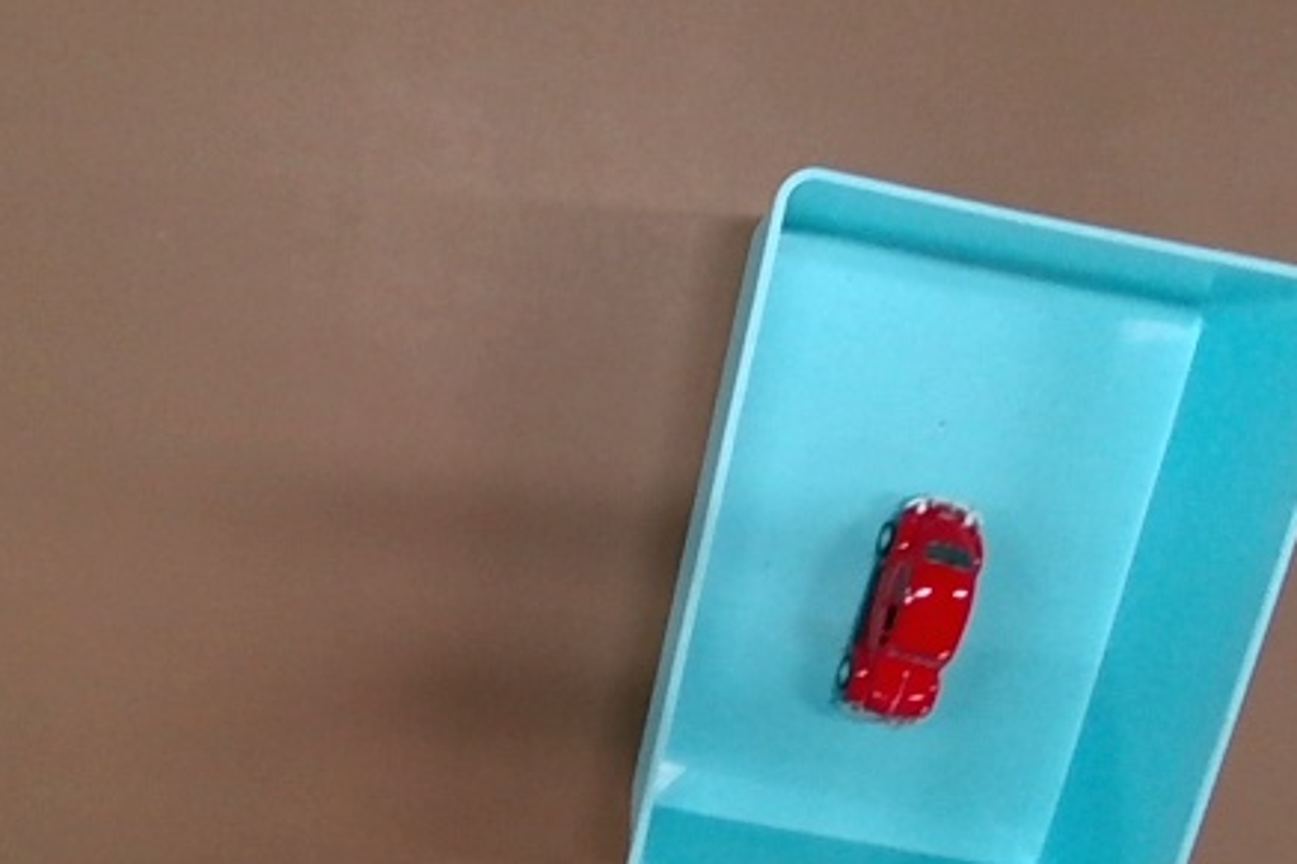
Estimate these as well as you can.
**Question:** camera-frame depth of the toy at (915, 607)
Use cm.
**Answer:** Close to 53.3 cm.

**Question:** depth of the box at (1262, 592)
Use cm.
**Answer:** Close to 47.0 cm.

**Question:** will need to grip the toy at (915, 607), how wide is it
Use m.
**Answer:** About 0.048 m.

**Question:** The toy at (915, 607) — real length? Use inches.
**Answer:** Roughly 4.2 in.

